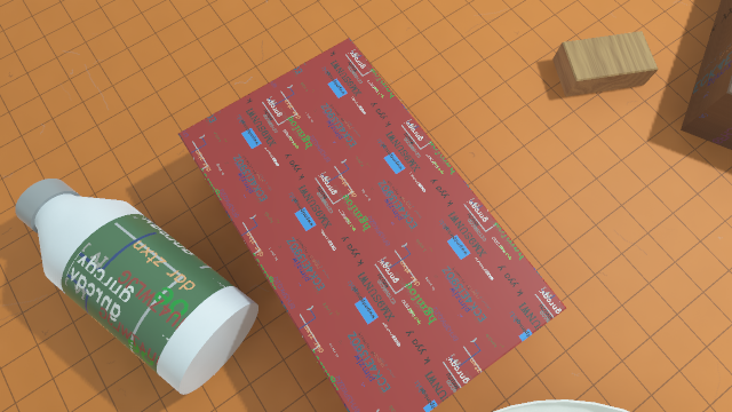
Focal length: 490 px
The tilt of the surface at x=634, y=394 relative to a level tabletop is 0 deg.
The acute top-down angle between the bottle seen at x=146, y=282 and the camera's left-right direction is 36 deg.
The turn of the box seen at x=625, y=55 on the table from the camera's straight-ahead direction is 82 deg.
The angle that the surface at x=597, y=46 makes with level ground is 0 deg.
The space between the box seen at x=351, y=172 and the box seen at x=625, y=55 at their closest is 4.6 inches.
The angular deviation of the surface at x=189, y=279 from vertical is 51 deg.
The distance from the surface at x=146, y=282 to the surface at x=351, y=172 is 4.5 inches.
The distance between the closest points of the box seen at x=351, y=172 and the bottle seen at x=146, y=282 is 0.5 inches.
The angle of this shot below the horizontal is 70 deg.
